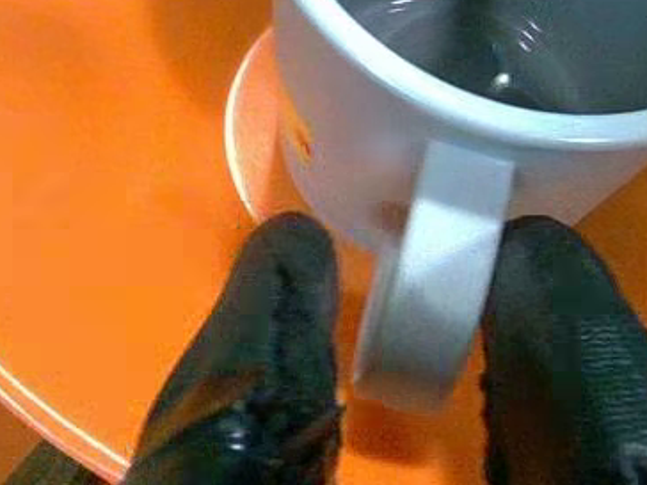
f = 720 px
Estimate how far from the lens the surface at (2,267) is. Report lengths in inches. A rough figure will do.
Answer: 5 inches
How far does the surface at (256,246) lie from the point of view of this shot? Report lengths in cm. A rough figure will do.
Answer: 9 centimeters
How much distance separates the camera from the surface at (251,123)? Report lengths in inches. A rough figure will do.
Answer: 7 inches
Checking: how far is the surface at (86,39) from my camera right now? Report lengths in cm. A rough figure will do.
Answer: 14 centimeters
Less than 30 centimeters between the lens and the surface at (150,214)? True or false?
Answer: True
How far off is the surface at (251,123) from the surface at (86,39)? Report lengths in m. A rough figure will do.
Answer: 0.04 meters
